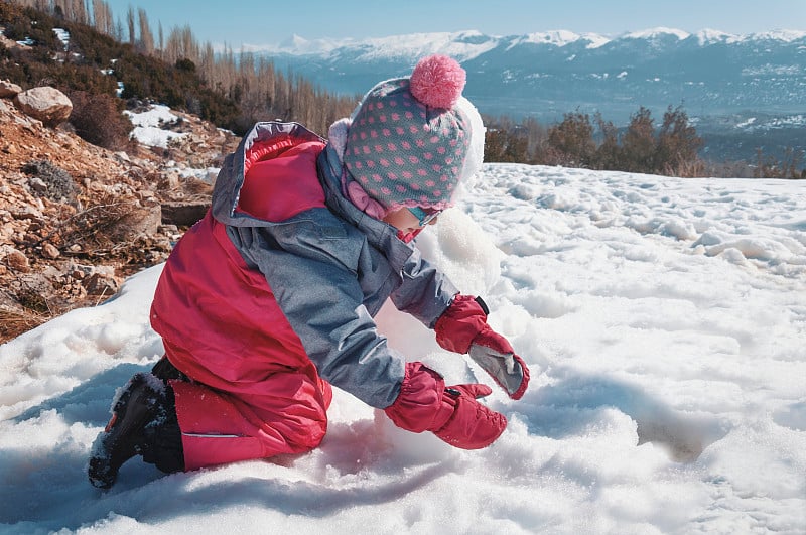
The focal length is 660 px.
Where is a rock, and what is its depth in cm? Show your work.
Position in the image: (44, 105)
Endpoints: (14, 97), (71, 111)
Span in pixels = sqrt((71 - 14)^2 + (111 - 97)^2) = 59 px
Actual span ≈ 34.5 cm
Distance = focal length * actual span / span in pixels = 660 * 34.5 / 59 = 385.9 cm
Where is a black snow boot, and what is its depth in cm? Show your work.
Position in the image: (131, 427)
Endpoints: (93, 485), (161, 381)
Span in pixels = sqrt((161 - 93)^2 + (485 - 381)^2) = 124 px
Actual span ≈ 19.1 cm
Distance = focal length * actual span / span in pixels = 660 * 19.1 / 124 = 101.7 cm
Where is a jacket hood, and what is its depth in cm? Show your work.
Position in the image: (244, 161)
Endpoints: (215, 217), (286, 123)
Span in pixels = sqrt((286 - 215)^2 + (217 - 123)^2) = 118 px
Actual span ≈ 18.1 cm
Distance = focal length * actual span / span in pixels = 660 * 18.1 / 118 = 101.2 cm
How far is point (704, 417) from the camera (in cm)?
111.9
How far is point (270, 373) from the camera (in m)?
1.078
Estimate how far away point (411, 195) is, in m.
0.995
